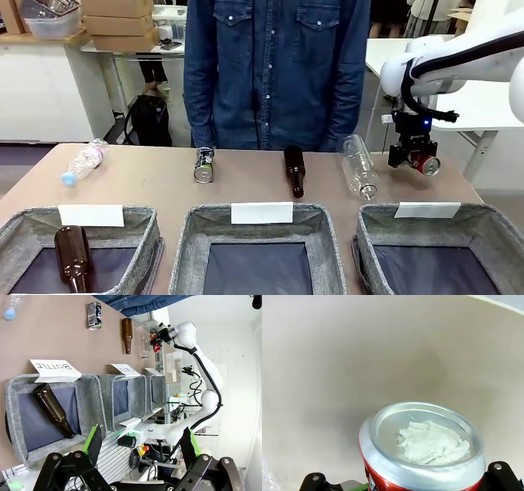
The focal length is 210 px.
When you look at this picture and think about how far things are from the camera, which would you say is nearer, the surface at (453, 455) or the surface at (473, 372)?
surface at (453, 455)
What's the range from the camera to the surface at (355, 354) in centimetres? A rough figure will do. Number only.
11
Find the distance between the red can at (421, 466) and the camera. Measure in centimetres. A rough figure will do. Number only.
8
